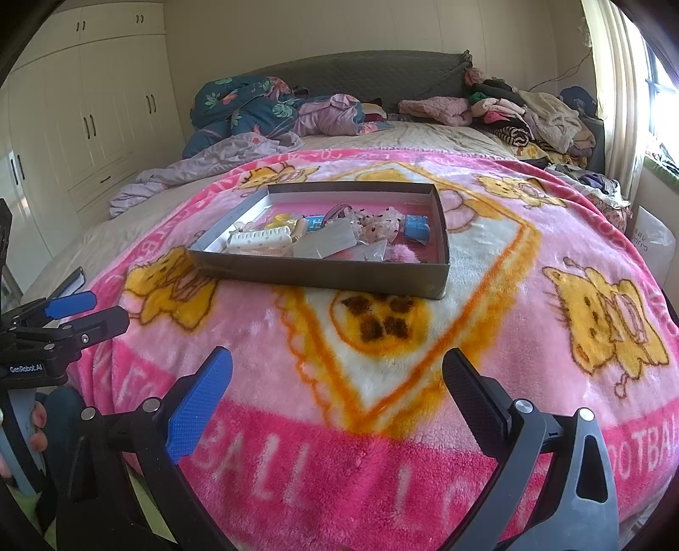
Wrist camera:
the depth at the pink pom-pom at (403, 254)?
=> About 241 millimeters
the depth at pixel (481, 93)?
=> About 1200 millimeters
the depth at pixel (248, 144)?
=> About 953 millimeters
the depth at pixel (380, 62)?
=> About 1469 millimeters
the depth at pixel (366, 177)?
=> About 528 millimeters
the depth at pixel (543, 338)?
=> About 179 millimeters
